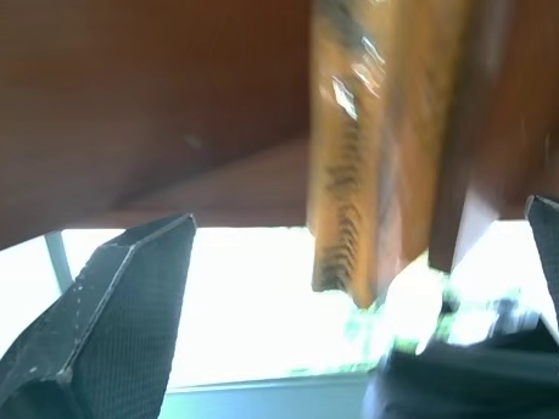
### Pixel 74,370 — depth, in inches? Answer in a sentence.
Looking through the camera, pixel 74,370 is about 2.5 in away.

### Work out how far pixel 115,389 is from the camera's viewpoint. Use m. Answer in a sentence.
Pixel 115,389 appears at a camera distance of 0.072 m.

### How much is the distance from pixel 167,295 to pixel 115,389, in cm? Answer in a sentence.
The vector from pixel 167,295 to pixel 115,389 has a length of 2.2 cm.

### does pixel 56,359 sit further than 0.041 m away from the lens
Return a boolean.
true

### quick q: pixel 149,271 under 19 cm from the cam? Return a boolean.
true

